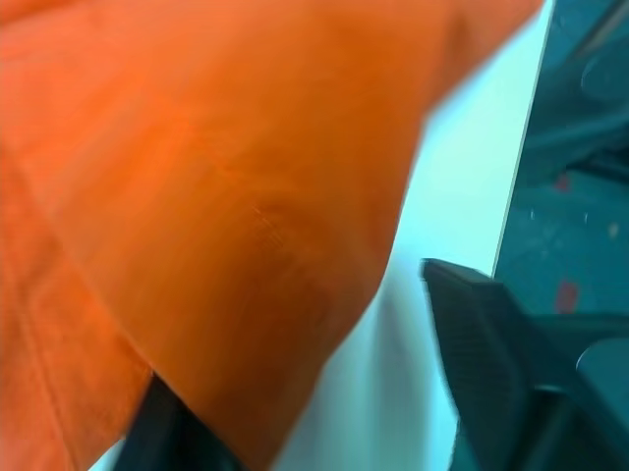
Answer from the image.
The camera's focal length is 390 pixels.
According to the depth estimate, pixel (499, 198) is 13.0 cm from the camera.
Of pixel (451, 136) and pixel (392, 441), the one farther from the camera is pixel (451, 136).
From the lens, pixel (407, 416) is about 10.5 cm away.
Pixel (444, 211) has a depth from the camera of 12.0 cm.
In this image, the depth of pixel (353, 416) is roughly 10.3 cm.
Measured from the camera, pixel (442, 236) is 11.7 cm away.
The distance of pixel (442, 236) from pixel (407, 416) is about 5.2 cm.
